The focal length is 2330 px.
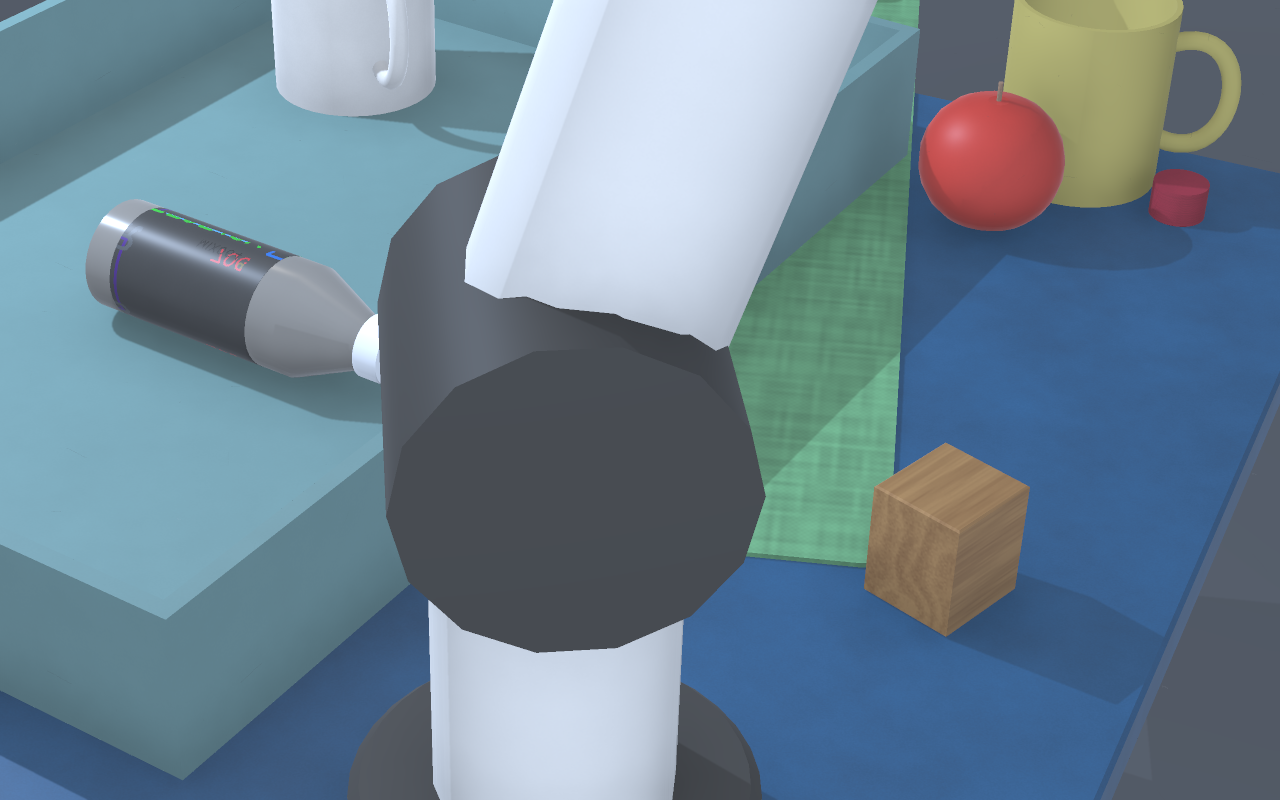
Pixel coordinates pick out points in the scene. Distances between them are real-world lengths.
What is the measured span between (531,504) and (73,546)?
1.162 feet

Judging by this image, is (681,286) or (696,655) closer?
(681,286)

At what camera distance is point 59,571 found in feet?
2.73

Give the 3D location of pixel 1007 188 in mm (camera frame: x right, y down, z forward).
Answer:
(185, -107, 1177)

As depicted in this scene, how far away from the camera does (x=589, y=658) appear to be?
28.78 inches

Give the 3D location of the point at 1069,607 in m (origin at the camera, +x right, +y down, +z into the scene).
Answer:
(0.176, 0.085, 0.956)

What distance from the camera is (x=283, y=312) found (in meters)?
1.04

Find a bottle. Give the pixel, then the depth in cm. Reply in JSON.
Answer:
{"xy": [231, 293], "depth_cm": 105.1}

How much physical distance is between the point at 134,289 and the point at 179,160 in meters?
0.19

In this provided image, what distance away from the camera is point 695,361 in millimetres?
661

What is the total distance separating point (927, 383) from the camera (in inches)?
43.08

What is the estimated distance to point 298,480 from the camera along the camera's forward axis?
100.6 centimetres

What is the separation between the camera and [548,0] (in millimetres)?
1357

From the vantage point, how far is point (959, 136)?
1.18m

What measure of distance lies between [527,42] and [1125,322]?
422mm

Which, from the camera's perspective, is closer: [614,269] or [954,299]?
[614,269]

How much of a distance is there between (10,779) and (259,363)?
266 mm

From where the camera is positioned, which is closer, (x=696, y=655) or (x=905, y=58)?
(x=696, y=655)

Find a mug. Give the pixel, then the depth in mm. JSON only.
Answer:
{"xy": [1111, 88], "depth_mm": 1205}
